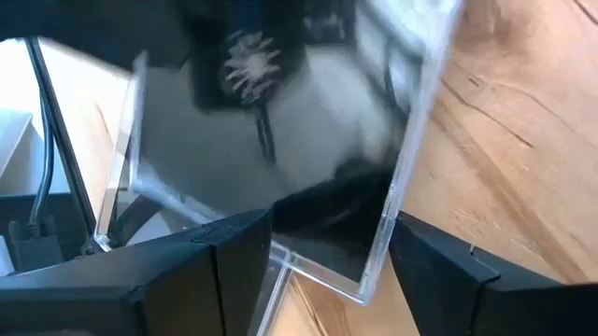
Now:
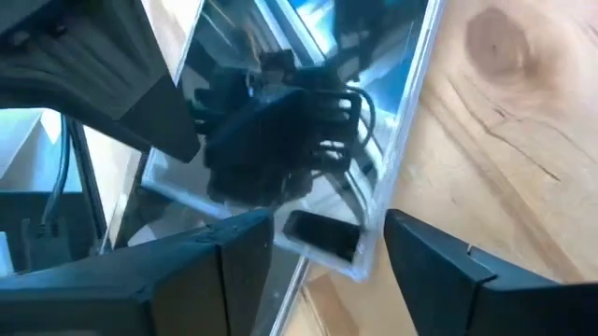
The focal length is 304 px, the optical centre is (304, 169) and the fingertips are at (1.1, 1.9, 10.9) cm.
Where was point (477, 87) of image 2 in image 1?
[452, 57]
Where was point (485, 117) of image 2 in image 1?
[459, 87]
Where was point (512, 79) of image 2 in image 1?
[484, 46]
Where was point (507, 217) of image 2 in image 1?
[484, 188]
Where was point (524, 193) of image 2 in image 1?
[500, 163]
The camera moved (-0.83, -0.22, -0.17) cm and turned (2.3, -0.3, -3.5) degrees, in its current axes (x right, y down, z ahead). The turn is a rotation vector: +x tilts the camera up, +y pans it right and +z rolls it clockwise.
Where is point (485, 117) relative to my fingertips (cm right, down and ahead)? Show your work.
Same point in image 1: (459, 87)
Lens distortion: small
Corrected for the turn = (459, 87) rotated by (-2.3, 0.3, 3.5) degrees = (464, 109)
Disparity in x = 464 − 485 = -21 px
Pixels from centre = 464 − 304 = 160 px
Depth = (focal length × move right − pixels from centre × move ahead) / disparity = (304 × (-0.83) − 160 × (-0.17)) / (-21) = (-252.32 − (-27.2)) / (-21) = -225.12 / (-21) = 10.7 cm
Right of the camera = (x − centre x) × depth / focal length = (485 − 304) × 10.7 / 304 = 6.4 cm
Down from the camera = (y − centre y) × depth / focal length = (117 − 169) × 10.7 / 304 = -1.8 cm
From the fingertips = (right, down, depth) − fingertips = (6.4, -1.8, 10.7) − (1.1, 1.9, 10.9) = (5.3, -3.7, -0.2) cm
If I closed now, would that point be between the fingertips? no
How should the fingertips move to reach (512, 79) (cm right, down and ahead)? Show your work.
Same point in image 1: (484, 46)
Lens distortion: small
Corrected for the turn = (484, 46) rotated by (-2.3, 0.3, 3.5) degrees = (490, 71)
Disparity in x = 490 − 512 = -22 px
Pixels from centre = 490 − 304 = 186 px
Depth = (focal length × move right − pixels from centre × move ahead) / disparity = (304 × (-0.83) − 186 × (-0.17)) / (-22) = (-252.32 − (-31.62)) / (-22) = -220.7 / (-22) = 10.0 cm
Right of the camera = (x − centre x) × depth / focal length = (512 − 304) × 10.0 / 304 = 6.8 cm
Down from the camera = (y − centre y) × depth / focal length = (79 − 169) × 10.0 / 304 = -3.0 cm
From the fingertips = (right, down, depth) − fingertips = (6.8, -3.0, 10.0) − (1.1, 1.9, 10.9) = (5.7, -4.9, -0.9) cm
If I closed now, would that point be between the fingertips? no
